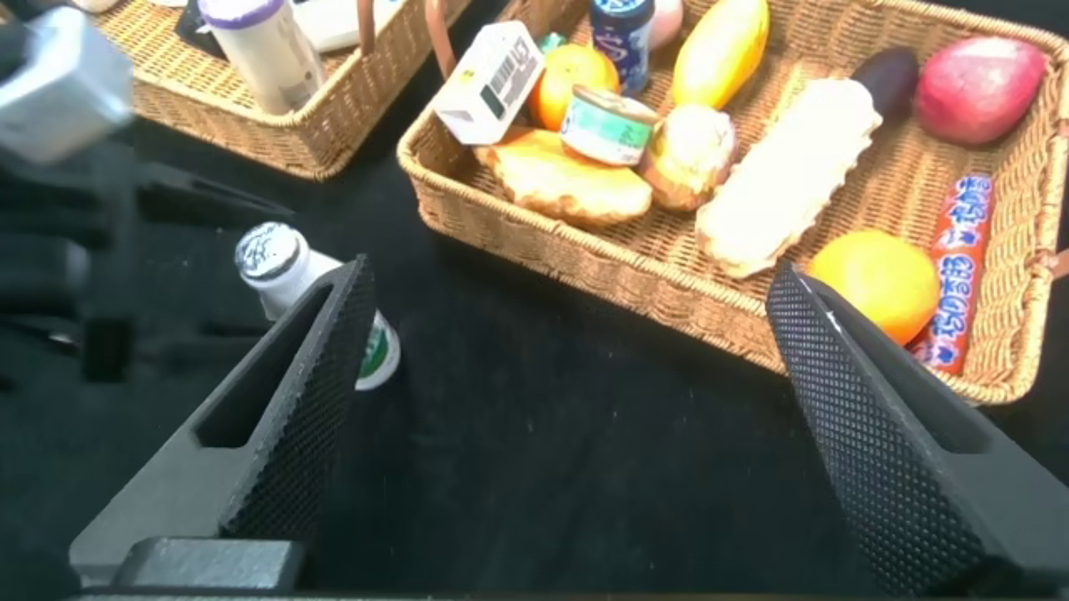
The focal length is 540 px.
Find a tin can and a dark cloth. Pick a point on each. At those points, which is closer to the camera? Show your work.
Tin can: pixel (622, 32), depth ≈ 41.5 cm
Dark cloth: pixel (580, 453), depth ≈ 34.7 cm
Compare the depths: 34.7 < 41.5
Closer to the camera: dark cloth
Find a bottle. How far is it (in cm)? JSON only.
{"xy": [279, 266], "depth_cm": 26.0}
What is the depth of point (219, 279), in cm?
42.4
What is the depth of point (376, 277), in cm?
41.6
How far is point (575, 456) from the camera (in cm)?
34.6
